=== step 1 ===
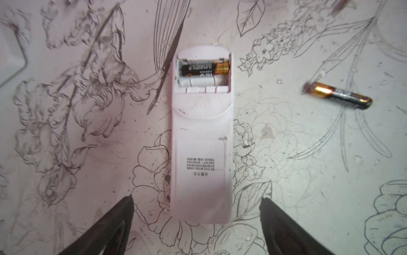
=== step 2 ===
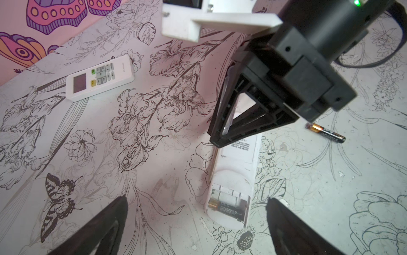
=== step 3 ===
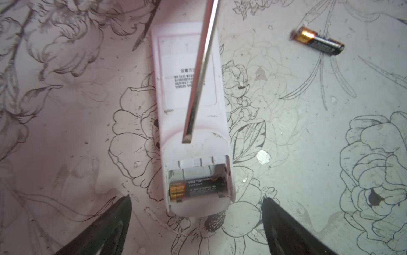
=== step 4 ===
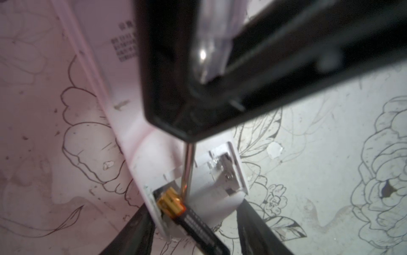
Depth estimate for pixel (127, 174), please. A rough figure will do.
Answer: Its depth is about 9 cm.
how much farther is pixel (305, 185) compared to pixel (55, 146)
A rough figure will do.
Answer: Roughly 3 cm farther from the camera.
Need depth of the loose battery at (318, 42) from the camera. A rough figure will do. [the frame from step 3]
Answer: The depth is 13 cm.
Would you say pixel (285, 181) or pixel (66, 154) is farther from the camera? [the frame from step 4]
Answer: Pixel (285, 181), it's more distant.
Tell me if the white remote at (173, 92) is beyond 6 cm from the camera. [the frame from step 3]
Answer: yep
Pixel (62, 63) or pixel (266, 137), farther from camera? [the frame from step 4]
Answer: Pixel (266, 137) is the more distant one.
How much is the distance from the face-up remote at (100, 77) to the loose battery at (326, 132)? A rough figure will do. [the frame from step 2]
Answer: Looks like 39 cm.
